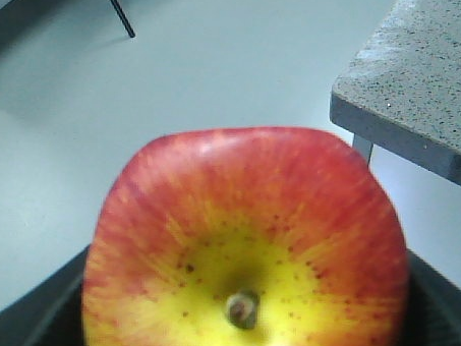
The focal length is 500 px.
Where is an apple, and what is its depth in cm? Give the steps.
Pixel: (243, 266)
Opposite edges: (84, 272), (406, 272)
Apparent size = 406 − 84 = 322 px
Physical size ≈ 6.0 cm
Depth = focal length × physical size / apparent size = 500 × 6.0 / 322 = 9.3 cm
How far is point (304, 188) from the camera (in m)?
0.095
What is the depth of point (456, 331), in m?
0.080
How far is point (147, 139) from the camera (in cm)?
140.4
